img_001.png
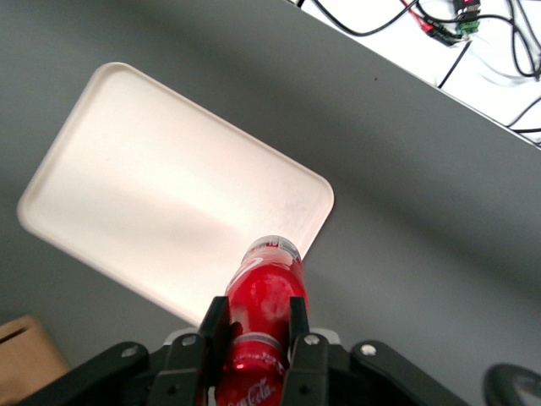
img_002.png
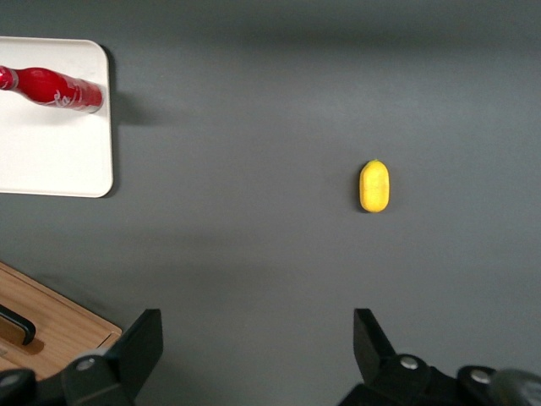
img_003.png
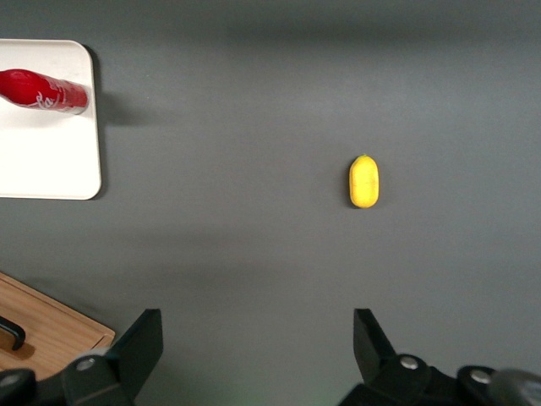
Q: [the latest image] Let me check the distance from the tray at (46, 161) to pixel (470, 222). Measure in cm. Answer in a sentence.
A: Going straight from the tray at (46, 161) to pixel (470, 222) covers 76 centimeters.
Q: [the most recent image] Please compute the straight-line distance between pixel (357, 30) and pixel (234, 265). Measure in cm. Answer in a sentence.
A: The straight-line distance between pixel (357, 30) and pixel (234, 265) is 45 centimeters.
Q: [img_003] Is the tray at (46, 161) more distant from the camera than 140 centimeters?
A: No
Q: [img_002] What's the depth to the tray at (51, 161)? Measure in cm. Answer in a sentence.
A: The tray at (51, 161) is at a depth of 58 centimeters.
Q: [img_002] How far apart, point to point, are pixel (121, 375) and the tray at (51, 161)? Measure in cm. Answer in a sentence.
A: The distance separating pixel (121, 375) and the tray at (51, 161) is roughly 60 centimeters.
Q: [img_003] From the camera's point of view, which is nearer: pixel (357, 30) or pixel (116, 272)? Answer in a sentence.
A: From the camera's viewpoint, the closer of pixel (357, 30) and pixel (116, 272) is pixel (357, 30).
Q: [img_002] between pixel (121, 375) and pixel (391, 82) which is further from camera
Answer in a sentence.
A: Between pixel (121, 375) and pixel (391, 82), the object deeper in the scene is pixel (391, 82).
